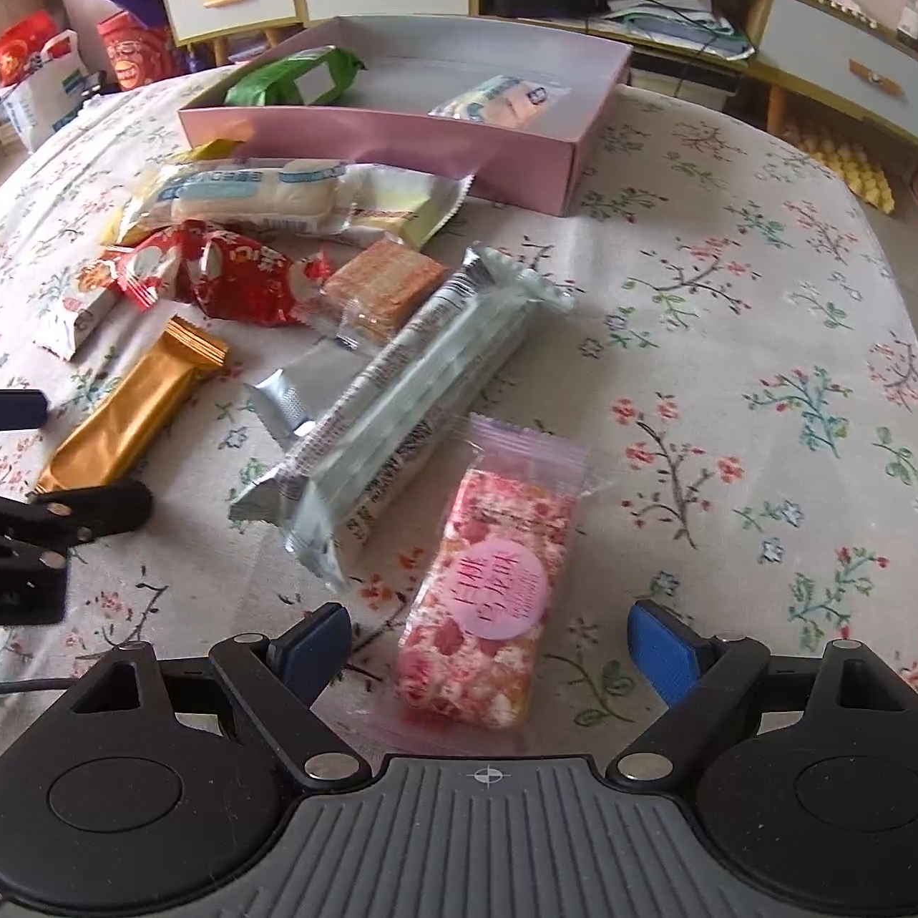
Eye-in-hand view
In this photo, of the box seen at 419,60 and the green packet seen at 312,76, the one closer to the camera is the green packet.
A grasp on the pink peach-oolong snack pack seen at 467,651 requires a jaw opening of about 3 cm.
